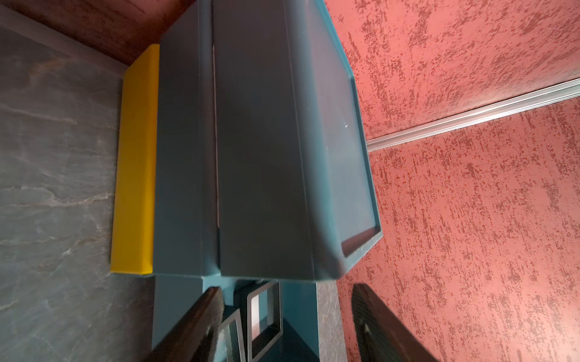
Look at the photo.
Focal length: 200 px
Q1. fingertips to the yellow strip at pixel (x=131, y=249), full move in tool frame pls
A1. 13.2 cm to the left, then 3.9 cm down, then 6.6 cm forward.

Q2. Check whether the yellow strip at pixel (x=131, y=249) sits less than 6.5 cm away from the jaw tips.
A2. No.

